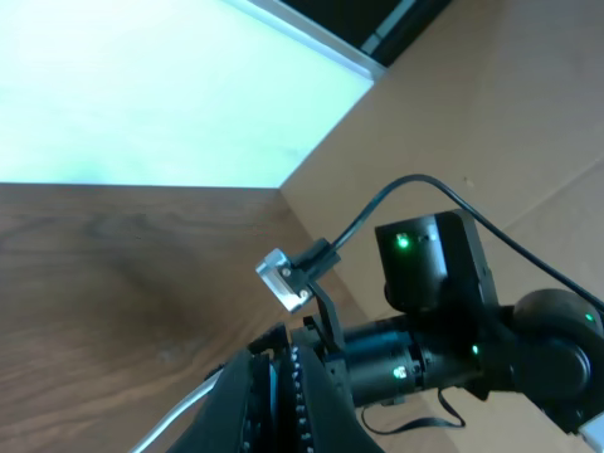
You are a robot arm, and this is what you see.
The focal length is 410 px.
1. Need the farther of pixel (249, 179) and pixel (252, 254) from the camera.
Pixel (249, 179).
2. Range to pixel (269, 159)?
Around 92.8 centimetres.
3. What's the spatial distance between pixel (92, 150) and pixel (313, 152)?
Around 54.5 centimetres.
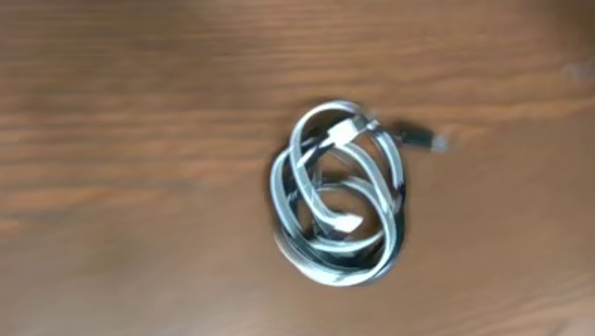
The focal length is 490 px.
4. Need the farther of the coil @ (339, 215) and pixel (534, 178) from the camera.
Pixel (534, 178).
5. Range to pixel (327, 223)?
Around 34.7 centimetres.
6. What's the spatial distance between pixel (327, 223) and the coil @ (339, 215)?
Around 1.3 centimetres.
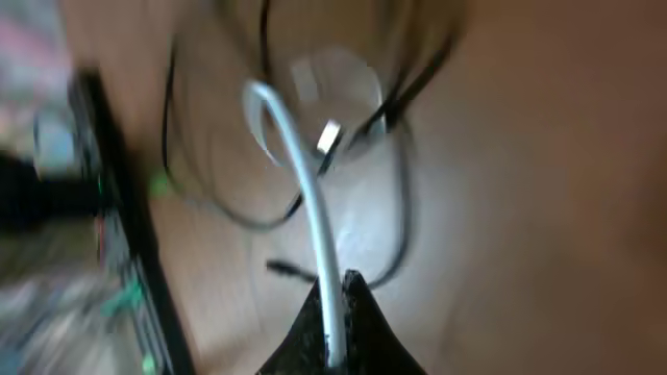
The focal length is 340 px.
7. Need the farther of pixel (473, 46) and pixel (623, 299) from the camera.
Pixel (473, 46).
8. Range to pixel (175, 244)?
Around 37.7 centimetres.
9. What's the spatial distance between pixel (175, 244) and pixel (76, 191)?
Around 12.5 centimetres.
